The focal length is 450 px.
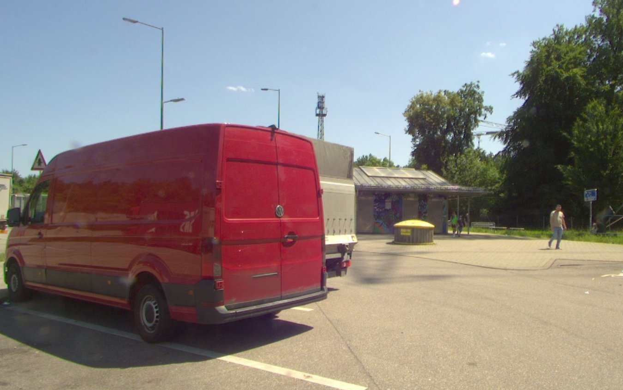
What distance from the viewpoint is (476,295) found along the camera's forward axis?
330 inches

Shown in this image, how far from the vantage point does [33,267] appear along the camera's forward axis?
7.99m

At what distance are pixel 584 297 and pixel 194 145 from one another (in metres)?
7.26

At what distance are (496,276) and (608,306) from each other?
3.98 metres

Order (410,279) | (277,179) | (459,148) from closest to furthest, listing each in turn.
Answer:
(277,179) → (410,279) → (459,148)

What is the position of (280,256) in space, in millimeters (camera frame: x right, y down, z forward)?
(-365, 714, 5538)

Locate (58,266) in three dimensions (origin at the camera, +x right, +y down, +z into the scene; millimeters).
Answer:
(-3881, 1069, 7401)

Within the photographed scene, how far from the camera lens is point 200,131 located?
533 cm

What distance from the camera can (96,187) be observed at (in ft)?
22.1

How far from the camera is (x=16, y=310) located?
7.72m

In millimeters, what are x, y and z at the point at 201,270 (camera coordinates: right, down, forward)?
(-1172, 786, 5017)

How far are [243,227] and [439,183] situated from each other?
26192 millimetres

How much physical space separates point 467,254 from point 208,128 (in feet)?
44.5

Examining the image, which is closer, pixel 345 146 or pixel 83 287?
pixel 83 287

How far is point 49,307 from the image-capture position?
7977 millimetres

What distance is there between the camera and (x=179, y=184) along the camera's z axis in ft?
17.9

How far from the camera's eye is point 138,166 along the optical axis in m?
6.11

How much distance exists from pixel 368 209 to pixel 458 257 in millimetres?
13242

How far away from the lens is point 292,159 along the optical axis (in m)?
5.85

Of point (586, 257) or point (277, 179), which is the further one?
point (586, 257)

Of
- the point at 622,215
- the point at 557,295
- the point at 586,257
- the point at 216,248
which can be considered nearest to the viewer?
the point at 216,248

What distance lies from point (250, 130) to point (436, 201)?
25.9 m
